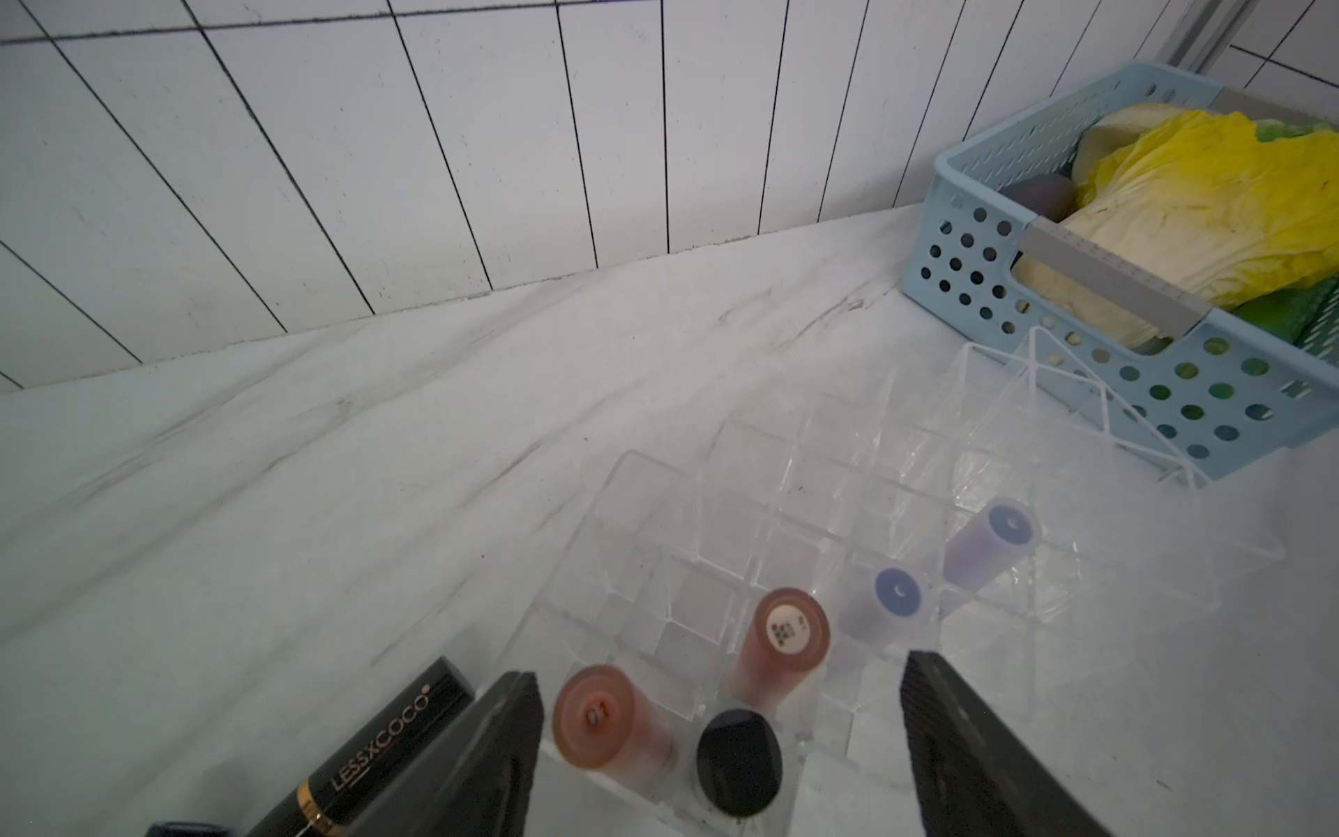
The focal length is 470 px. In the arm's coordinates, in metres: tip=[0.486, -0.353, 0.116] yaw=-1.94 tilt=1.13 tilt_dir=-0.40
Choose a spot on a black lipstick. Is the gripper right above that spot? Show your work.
Black lipstick: at (738, 762)
Where the gripper would land: (679, 743)
Offset right in the image ≈ 0.011 m
Offset up in the image ≈ -0.011 m
Image right, in the arm's axes = (cos(yaw), sin(yaw)) = (cos(-1.94), sin(-1.94)) = (-0.361, -0.933)
Image up, in the arm's axes = (-sin(yaw), cos(yaw)) = (0.933, -0.361)
Move = offset right × image right + offset up × image up = 0.011 × (-0.361, -0.933) + (-0.011) × (0.933, -0.361) = (-0.014, -0.006) m
New position = tip + move = (0.486, -0.353) + (-0.014, -0.006) = (0.472, -0.359) m
Length of the move = √((-0.014)² + (-0.006)²) = 0.015 m
Lined up (within 0.02 m)? 0.015 < 0.02, so yes
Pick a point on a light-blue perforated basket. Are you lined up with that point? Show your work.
Light-blue perforated basket: at (964, 268)
Where the gripper would land: (679, 743)
Offset right in the image ≈ 0.163 m
Offset up in the image ≈ 0.217 m
Image right, in the arm's axes = (cos(yaw), sin(yaw)) = (cos(-1.94), sin(-1.94)) = (-0.361, -0.933)
Image up, in the arm's axes = (-sin(yaw), cos(yaw)) = (0.933, -0.361)
Move = offset right × image right + offset up × image up = 0.163 × (-0.361, -0.933) + 0.217 × (0.933, -0.361) = (0.144, -0.230) m
New position = tip + move = (0.486, -0.353) + (0.144, -0.230) = (0.630, -0.583) m
Length of the move = √(0.144² + (-0.230)²) = 0.271 m
Lined up (within 0.02 m)? 0.271 ≥ 0.02, so no
